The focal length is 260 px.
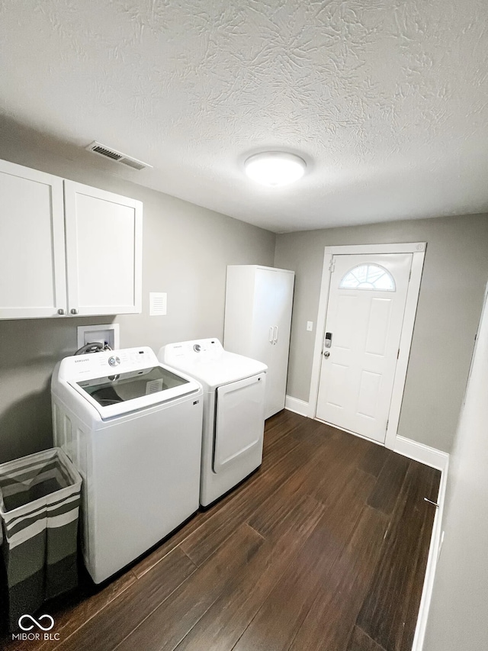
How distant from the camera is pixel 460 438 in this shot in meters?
1.71

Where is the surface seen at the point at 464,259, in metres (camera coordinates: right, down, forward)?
(1.96, -0.58, 2.34)

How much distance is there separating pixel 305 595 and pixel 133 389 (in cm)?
152

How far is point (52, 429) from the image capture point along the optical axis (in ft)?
5.84

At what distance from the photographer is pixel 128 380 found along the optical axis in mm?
1817

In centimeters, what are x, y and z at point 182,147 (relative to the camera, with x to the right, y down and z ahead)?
(-34, -100, 148)

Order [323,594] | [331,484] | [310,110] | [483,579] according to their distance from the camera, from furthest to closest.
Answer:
[331,484] → [323,594] → [310,110] → [483,579]

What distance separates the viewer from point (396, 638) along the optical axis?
127 cm

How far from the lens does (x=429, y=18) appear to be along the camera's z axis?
2.31 feet

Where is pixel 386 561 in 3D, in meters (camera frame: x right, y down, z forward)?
(0.89, 1.47, 1.64)

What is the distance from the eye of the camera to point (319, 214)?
2.60 metres

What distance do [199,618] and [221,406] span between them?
1043 millimetres

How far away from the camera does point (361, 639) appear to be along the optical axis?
1.26 metres

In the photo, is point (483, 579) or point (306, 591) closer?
point (483, 579)

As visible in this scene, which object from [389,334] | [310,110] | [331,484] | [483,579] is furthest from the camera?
[389,334]

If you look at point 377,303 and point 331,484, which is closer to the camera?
point 331,484

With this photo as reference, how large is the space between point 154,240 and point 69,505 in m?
1.86

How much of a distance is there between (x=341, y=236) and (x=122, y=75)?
8.52 feet

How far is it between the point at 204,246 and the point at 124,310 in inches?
47.2

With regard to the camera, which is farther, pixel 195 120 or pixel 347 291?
pixel 347 291

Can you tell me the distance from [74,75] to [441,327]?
3.06m

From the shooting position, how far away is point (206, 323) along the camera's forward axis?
111 inches

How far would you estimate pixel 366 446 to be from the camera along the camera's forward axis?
2.84 meters
